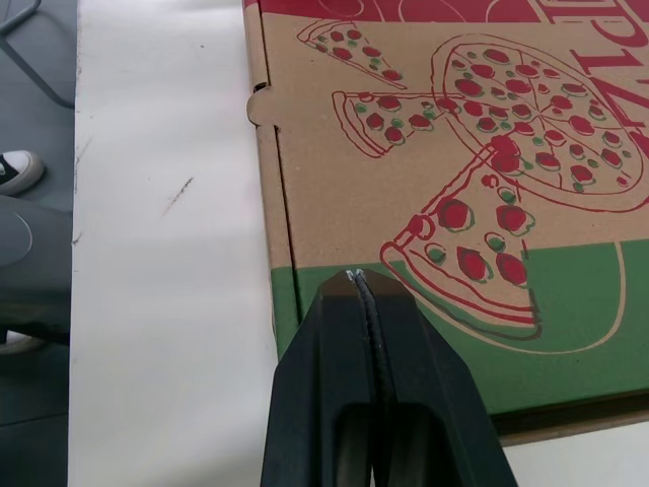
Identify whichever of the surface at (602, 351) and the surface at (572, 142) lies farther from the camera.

The surface at (572, 142).

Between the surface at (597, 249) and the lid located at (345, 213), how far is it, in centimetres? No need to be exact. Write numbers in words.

Eight centimetres.

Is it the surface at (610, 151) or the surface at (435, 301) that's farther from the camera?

The surface at (610, 151).

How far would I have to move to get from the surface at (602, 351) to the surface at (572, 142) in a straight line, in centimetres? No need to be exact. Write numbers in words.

Eight centimetres.

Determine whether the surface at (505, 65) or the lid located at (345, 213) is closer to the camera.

The lid located at (345, 213).

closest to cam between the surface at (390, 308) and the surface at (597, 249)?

The surface at (390, 308).

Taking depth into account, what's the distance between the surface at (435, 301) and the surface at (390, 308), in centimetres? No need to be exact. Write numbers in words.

Four centimetres.

